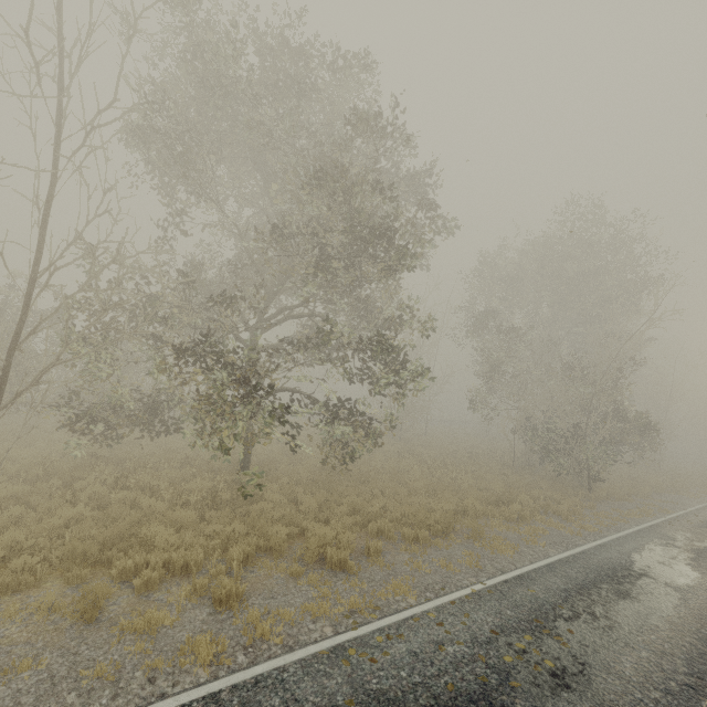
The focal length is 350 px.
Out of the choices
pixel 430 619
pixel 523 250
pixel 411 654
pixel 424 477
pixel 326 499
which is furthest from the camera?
pixel 523 250

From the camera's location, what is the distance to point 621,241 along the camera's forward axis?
2031cm

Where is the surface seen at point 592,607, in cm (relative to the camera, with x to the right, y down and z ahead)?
(501, 531, 740)

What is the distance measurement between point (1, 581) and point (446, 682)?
7.47 meters

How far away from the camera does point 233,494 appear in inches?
428

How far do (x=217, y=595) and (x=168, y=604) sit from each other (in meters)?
0.84

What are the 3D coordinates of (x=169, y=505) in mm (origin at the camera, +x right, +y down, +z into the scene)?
(-5232, 4320, 10055)

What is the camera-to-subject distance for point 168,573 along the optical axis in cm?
706

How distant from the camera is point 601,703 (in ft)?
16.1

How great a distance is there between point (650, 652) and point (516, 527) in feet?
19.2

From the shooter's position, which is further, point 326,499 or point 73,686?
point 326,499

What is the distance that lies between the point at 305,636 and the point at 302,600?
3.33ft

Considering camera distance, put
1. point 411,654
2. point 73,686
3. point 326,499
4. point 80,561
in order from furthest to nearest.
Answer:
point 326,499 > point 80,561 > point 411,654 > point 73,686

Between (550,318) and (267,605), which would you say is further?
(550,318)

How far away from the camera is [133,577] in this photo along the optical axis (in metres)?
6.77

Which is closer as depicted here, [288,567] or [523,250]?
[288,567]

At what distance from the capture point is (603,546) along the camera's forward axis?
1112 cm

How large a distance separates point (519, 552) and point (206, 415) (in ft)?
31.6

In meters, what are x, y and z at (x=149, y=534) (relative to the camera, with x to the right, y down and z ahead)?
(-4.46, 3.95, 7.73)

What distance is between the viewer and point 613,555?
10430 mm

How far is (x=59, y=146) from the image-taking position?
8422 mm

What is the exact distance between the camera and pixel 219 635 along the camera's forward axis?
564 cm

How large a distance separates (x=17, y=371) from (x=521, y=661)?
21106 millimetres
